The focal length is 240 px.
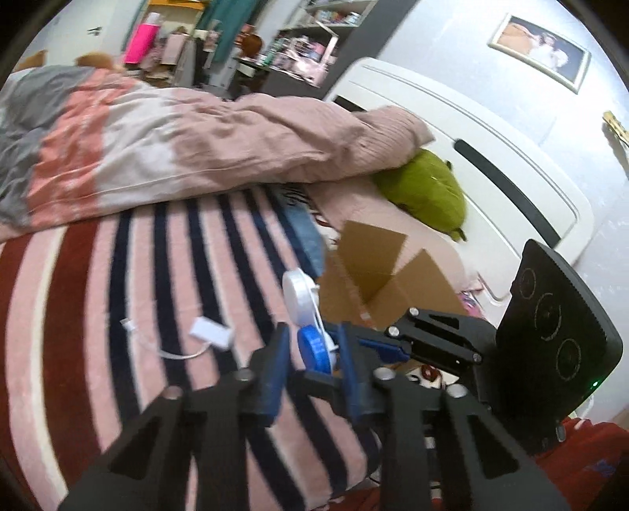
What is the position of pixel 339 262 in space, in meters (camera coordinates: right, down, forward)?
(0.026, -0.003, 0.245)

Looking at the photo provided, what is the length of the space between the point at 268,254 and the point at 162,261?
193 millimetres

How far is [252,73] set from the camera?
1208 millimetres

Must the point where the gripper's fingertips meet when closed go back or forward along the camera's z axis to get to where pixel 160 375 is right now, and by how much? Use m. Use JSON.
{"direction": "forward", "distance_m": 0.082}

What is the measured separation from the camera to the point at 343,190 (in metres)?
0.630

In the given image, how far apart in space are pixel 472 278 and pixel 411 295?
46.5 centimetres

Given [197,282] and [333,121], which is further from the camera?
[333,121]

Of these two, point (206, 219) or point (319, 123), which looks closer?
point (206, 219)

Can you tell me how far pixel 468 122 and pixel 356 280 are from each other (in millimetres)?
844

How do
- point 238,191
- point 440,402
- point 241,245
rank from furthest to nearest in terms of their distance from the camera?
point 238,191
point 241,245
point 440,402

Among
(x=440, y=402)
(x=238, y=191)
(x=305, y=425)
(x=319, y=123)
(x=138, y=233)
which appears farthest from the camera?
(x=238, y=191)

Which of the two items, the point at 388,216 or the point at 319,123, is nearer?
the point at 319,123

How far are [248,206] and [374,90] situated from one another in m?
1.010

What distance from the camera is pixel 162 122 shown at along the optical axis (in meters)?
0.331

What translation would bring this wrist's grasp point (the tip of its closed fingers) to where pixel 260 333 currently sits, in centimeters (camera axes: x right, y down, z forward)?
(-7.4, 6.0, 19.3)

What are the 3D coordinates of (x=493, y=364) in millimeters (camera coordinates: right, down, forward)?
(106, 59, 104)

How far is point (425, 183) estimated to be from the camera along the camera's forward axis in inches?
25.24

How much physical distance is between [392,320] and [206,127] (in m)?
0.492

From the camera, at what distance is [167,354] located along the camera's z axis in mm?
235

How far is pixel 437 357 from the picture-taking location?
0.396 ft

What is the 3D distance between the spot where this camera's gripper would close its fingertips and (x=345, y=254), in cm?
19.4

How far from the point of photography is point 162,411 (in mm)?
54

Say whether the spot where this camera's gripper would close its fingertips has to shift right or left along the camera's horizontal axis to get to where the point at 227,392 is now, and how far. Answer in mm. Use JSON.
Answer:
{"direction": "left", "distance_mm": 29}

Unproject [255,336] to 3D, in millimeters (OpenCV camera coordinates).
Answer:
(-81, 98, 315)

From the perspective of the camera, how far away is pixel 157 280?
29.2 centimetres

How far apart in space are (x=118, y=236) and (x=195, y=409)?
38.0 cm

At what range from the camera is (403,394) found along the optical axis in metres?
0.068
